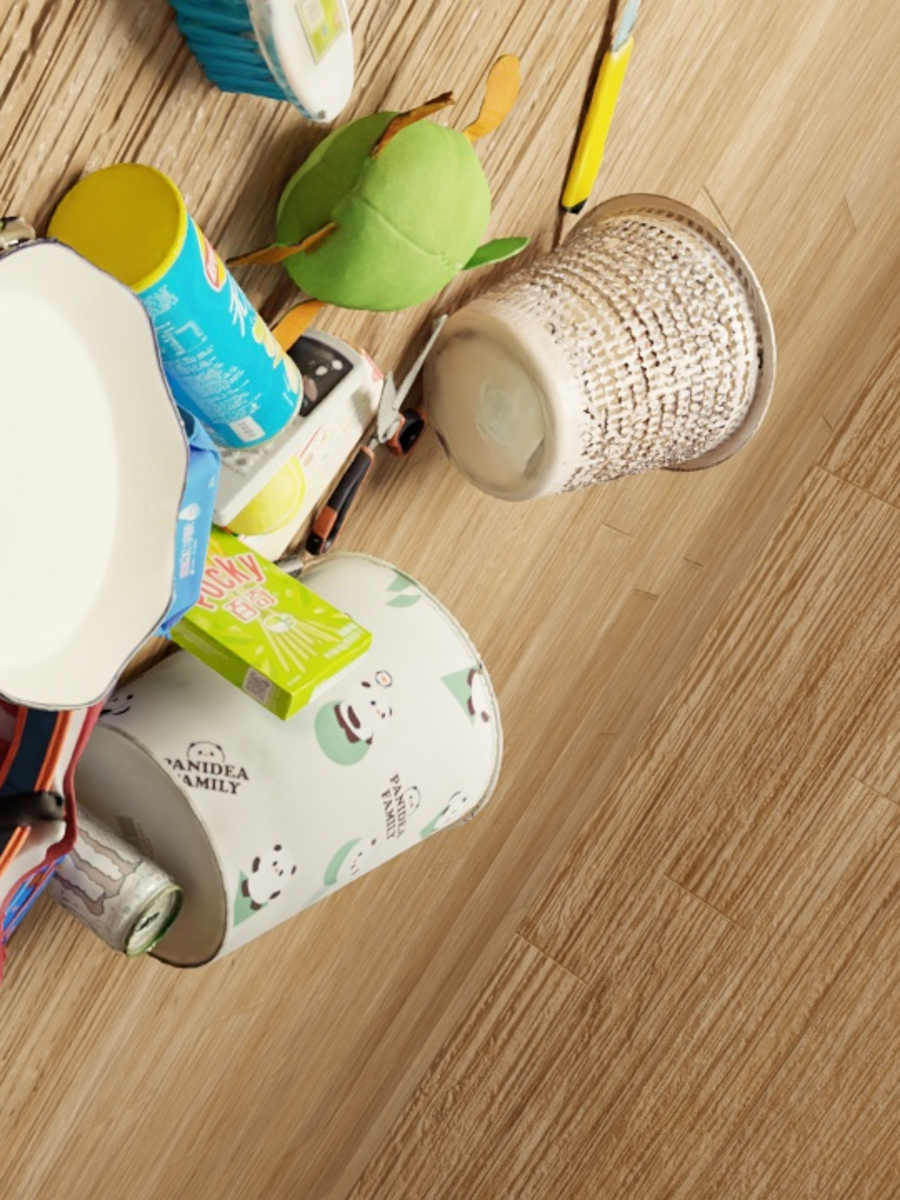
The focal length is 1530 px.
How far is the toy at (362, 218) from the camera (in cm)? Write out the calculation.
Edge pixels: (513, 55), (284, 345)
Real size across the view ≈ 22.0 cm
Apparent size = √((513 − 284)² + (345 − 55)²) = 370 px
Distance from the camera = focal length × real size / apparent size = 1530 × 22.0 / 370 = 91.0 cm
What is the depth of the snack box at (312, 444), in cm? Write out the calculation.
Edge pixels: (355, 347), (235, 534)
Real size across the view ≈ 15.5 cm
Apparent size = √((355 − 235)² + (534 − 347)²) = 222 px
Distance from the camera = focal length × real size / apparent size = 1530 × 15.5 / 222 = 106.8 cm
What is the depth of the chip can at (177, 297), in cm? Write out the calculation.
Edge pixels: (82, 177), (282, 431)
Real size across the view ≈ 17.4 cm
Apparent size = √((282 − 82)² + (431 − 177)²) = 323 px
Distance from the camera = focal length × real size / apparent size = 1530 × 17.4 / 323 = 82.4 cm
